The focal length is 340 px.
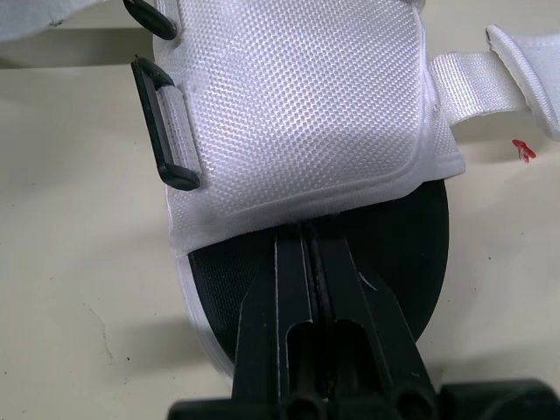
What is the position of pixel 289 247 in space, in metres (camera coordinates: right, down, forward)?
(0.002, 0.009, 0.083)

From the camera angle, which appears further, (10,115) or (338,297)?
(10,115)

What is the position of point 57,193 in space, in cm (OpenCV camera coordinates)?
(-8.0, -0.6, 11.9)

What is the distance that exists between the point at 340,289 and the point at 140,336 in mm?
73

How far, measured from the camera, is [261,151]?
0.287ft

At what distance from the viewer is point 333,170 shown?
0.09 meters

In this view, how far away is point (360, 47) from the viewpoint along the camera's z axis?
0.314 ft

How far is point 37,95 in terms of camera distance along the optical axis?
0.430 feet

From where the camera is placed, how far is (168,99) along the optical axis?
86 millimetres

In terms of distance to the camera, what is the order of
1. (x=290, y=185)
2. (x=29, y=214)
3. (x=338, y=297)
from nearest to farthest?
1. (x=338, y=297)
2. (x=290, y=185)
3. (x=29, y=214)

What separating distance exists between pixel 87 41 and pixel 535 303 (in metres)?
0.21

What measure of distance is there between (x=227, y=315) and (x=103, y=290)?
44mm

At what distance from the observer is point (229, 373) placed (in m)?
0.10

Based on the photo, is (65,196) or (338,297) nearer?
(338,297)

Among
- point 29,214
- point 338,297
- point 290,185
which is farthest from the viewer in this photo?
point 29,214

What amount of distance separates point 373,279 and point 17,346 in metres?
0.11

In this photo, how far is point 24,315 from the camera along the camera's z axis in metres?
0.10

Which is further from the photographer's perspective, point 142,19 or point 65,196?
point 65,196

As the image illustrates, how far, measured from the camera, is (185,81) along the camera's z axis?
0.09 meters

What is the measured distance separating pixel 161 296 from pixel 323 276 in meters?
0.07

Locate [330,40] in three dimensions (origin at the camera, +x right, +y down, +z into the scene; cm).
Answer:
(1.3, -4.7, 9.4)

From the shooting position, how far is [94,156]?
0.13 metres
